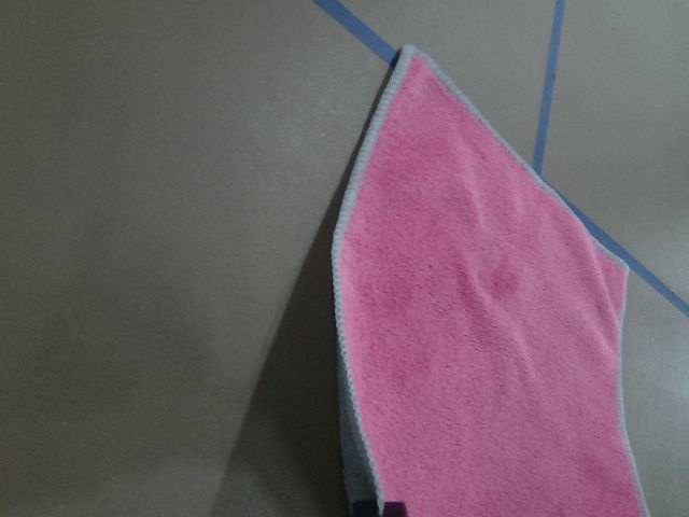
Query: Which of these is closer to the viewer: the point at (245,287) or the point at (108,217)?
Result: The point at (108,217)
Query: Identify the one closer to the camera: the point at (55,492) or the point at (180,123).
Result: The point at (55,492)
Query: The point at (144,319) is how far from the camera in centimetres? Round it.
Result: Approximately 17 centimetres
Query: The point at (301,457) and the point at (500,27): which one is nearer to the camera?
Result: The point at (301,457)
